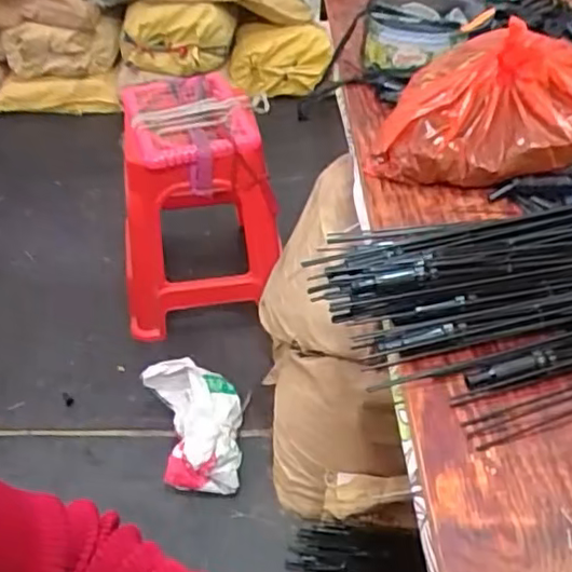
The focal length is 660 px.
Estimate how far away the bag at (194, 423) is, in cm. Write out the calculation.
Edges: (184, 357), (214, 493)
Physical span ≈ 28.6 cm
Span in the image = √((214 - 184)² + (493 - 357)²) = 139 px
Distance = focal length × physical span / span in the image = 660 × 28.6 / 139 = 135.8 cm
